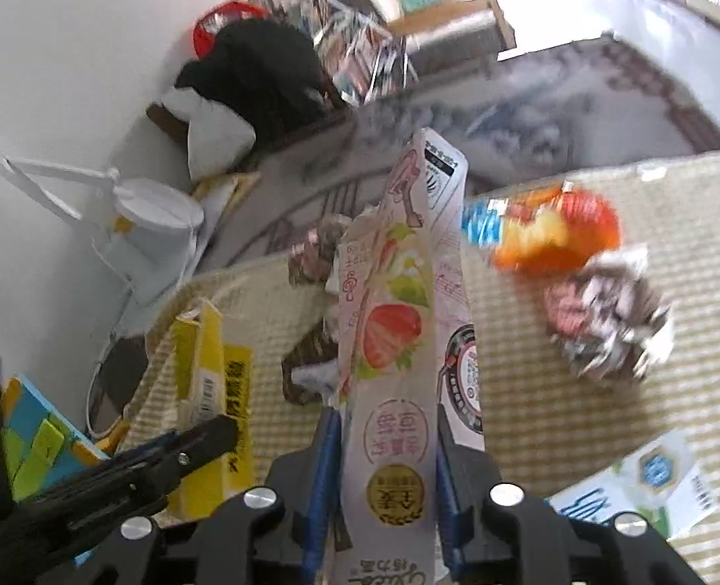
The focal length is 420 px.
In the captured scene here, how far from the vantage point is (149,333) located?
0.494 m

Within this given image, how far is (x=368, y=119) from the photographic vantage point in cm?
61.7

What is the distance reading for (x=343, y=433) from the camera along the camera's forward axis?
10.7 cm

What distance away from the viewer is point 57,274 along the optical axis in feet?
1.780

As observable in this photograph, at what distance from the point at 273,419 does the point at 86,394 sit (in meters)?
0.429

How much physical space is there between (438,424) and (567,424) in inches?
6.47

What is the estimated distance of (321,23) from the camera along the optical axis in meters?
1.394

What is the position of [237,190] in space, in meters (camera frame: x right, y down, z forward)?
(-0.210, -0.175, 0.676)

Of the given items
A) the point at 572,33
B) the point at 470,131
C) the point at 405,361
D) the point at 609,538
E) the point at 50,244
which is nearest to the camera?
the point at 609,538

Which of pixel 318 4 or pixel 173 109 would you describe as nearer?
pixel 173 109

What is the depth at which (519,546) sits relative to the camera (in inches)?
2.30

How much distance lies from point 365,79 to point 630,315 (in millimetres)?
1393

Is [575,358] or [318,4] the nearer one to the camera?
[575,358]

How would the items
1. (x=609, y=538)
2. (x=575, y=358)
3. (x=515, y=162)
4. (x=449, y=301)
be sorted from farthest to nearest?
(x=515, y=162) > (x=575, y=358) > (x=449, y=301) > (x=609, y=538)

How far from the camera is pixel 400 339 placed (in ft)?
0.376

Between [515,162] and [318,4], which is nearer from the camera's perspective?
[515,162]

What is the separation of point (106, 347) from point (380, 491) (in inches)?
26.05

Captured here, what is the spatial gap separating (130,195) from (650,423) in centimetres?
69.1

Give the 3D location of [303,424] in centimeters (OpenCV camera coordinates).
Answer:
(-4.6, 10.5, 31.9)

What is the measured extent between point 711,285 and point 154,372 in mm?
569

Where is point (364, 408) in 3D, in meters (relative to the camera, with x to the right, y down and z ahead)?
(0.001, 0.031, 0.107)

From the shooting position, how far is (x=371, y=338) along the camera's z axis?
0.118m

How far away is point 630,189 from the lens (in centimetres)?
29.5
